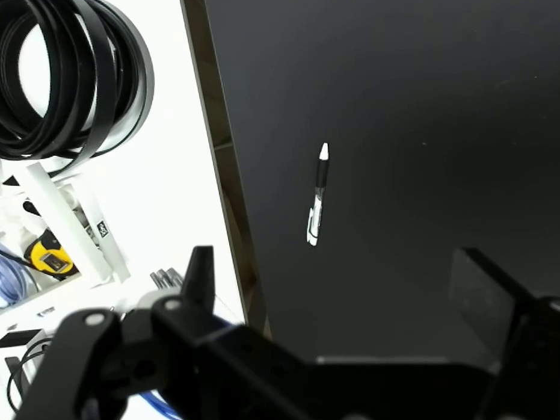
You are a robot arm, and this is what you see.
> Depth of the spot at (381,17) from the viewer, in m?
I'd say 0.481 metres.
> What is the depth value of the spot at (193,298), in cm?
I'd say 12.2 centimetres.
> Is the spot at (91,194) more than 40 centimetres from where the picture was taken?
yes
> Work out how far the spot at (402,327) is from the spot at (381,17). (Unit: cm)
approx 38.8 centimetres
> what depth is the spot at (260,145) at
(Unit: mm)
534 millimetres or so.
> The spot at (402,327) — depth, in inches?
Roughly 23.8 inches from the viewpoint.
